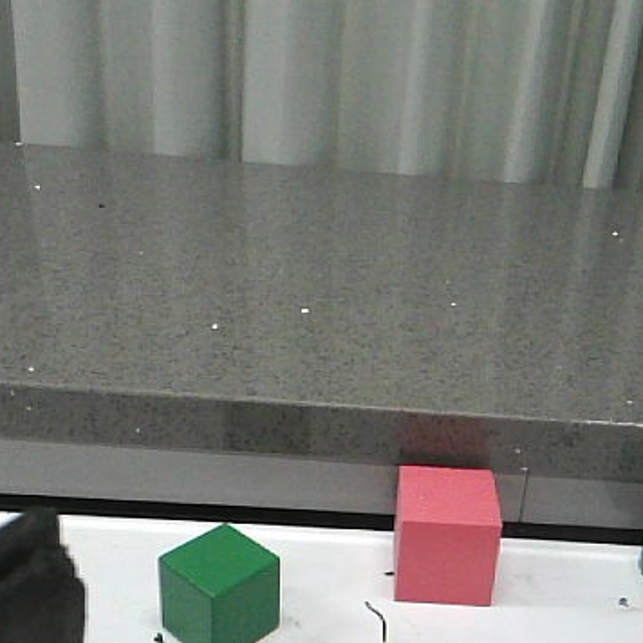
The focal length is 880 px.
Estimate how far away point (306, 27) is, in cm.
106.1
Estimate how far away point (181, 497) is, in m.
0.60
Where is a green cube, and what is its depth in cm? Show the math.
Location: (217, 578)
Edges: (163, 623), (279, 565)
Span in pixels = sqrt((279 - 163)^2 + (623 - 565)^2) = 130 px
True span: about 7.4 cm
Distance = focal length * true span / span in pixels = 880 * 7.4 / 130 = 50.1 cm
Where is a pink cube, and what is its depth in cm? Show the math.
Location: (447, 542)
Edges: (443, 603), (451, 469)
Span in pixels = sqrt((451 - 443)^2 + (603 - 469)^2) = 134 px
True span: about 8.1 cm
Distance = focal length * true span / span in pixels = 880 * 8.1 / 134 = 53.2 cm
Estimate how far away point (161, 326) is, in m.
0.65
